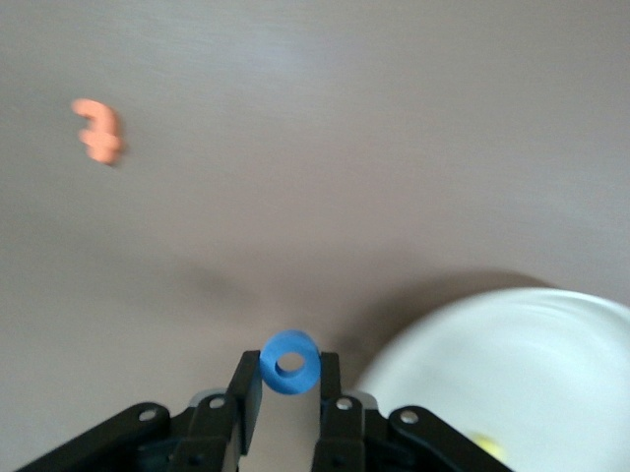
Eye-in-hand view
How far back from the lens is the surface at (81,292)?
Approximately 21.8 cm.
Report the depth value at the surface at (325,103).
Its depth is about 20.1 cm.
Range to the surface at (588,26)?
19.5 cm from the camera.
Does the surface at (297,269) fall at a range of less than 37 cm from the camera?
yep
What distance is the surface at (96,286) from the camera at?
About 21.7 cm from the camera.
